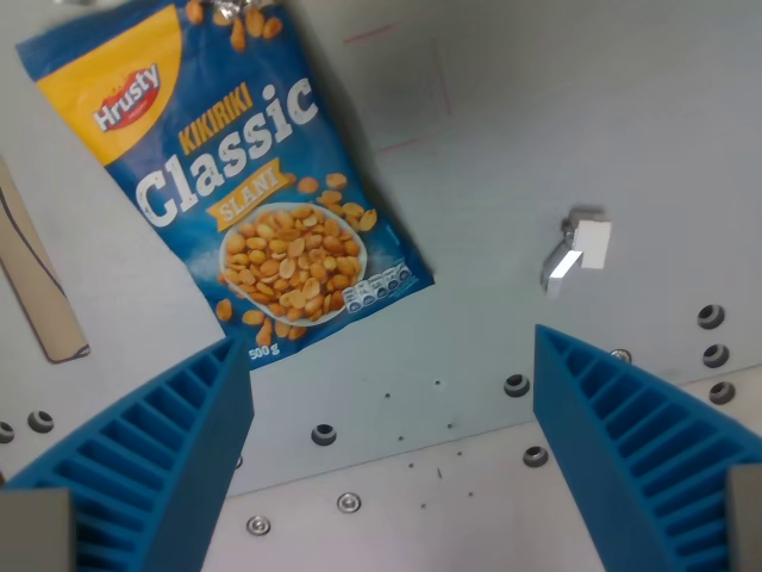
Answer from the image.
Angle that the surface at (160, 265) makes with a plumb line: 90 degrees
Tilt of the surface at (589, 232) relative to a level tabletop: 4 degrees
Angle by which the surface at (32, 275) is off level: 1 degree
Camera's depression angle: 69 degrees
